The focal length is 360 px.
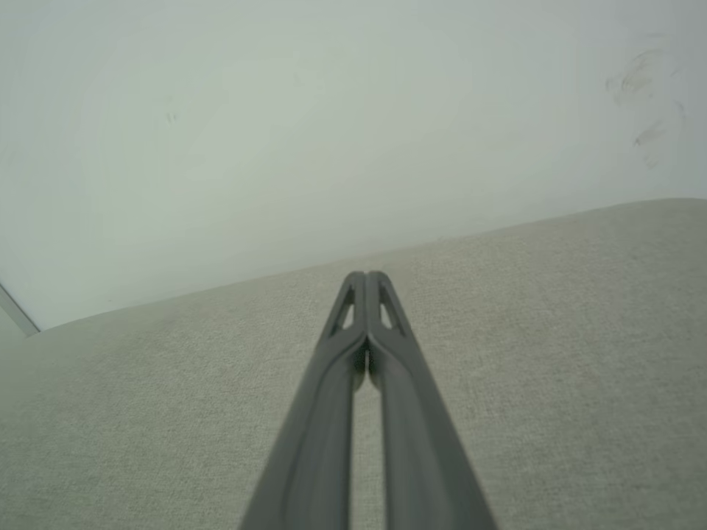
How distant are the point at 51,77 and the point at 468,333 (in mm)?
798

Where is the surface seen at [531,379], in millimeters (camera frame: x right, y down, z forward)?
(118, 76, 236)

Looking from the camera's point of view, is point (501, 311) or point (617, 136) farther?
point (617, 136)

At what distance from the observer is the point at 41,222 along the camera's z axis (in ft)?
2.51

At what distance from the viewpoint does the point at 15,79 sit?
2.038 ft

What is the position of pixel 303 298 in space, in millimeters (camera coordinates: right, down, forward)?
(-58, 39, 420)

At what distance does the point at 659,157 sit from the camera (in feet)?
1.83

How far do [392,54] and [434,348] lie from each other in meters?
0.46

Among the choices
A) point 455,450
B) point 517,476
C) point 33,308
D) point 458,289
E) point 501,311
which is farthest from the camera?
point 33,308

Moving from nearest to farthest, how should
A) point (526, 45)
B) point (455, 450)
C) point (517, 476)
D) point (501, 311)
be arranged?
point (455, 450), point (517, 476), point (501, 311), point (526, 45)

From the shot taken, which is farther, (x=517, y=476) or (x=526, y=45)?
(x=526, y=45)

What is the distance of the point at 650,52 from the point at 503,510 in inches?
25.43

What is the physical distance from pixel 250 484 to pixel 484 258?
301mm

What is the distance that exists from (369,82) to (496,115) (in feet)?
0.68

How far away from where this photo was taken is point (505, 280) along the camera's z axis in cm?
34.0

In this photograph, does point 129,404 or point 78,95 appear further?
point 78,95

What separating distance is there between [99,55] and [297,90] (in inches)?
13.34

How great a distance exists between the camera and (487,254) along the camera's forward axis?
0.40 meters

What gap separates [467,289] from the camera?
1.119 feet

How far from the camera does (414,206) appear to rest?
0.64m

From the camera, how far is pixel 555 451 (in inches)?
7.61

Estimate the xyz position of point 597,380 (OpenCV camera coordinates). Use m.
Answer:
(0.155, 0.074, 0.221)

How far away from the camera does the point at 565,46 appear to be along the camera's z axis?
50.4 cm
